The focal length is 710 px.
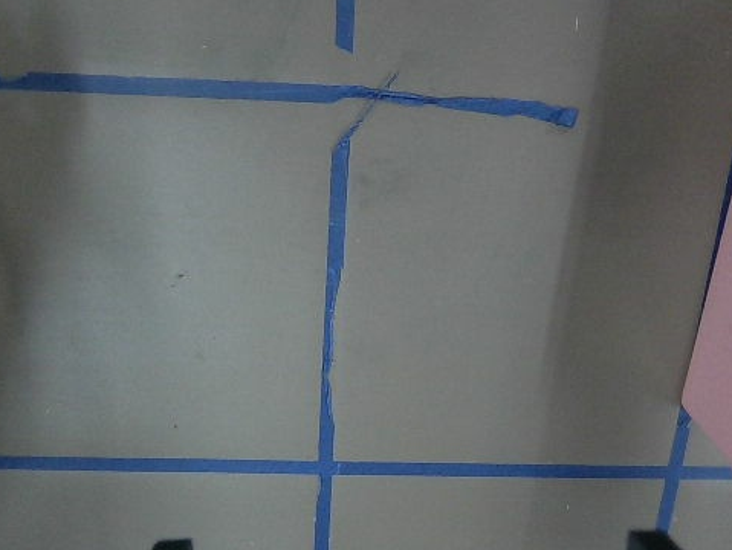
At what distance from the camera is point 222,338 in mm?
433

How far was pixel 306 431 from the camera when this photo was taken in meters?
0.45

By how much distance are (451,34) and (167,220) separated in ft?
0.63

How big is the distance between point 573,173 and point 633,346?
0.12 meters

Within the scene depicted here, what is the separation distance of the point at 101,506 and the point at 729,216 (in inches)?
17.06

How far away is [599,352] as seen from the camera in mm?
451

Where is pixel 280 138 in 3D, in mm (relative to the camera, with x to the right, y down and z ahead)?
(-49, -78, 405)

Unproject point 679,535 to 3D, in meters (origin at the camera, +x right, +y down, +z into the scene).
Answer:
(0.217, 0.180, 0.489)

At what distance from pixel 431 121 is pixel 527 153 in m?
0.06

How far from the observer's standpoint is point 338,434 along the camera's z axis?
453 millimetres

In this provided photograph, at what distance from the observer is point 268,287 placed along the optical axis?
0.43 metres

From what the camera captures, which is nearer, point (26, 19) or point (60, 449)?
point (26, 19)

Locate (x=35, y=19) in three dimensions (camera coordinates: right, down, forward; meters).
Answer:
(-0.177, -0.138, 0.381)

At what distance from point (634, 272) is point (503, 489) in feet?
0.54

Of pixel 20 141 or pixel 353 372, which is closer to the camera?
pixel 20 141

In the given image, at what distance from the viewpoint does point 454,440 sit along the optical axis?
460 mm

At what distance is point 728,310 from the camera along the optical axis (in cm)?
41.8

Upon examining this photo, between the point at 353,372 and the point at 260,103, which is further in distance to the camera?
the point at 353,372

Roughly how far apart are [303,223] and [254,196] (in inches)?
1.28

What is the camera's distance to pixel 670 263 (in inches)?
17.29

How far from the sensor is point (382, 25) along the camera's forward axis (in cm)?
39.4
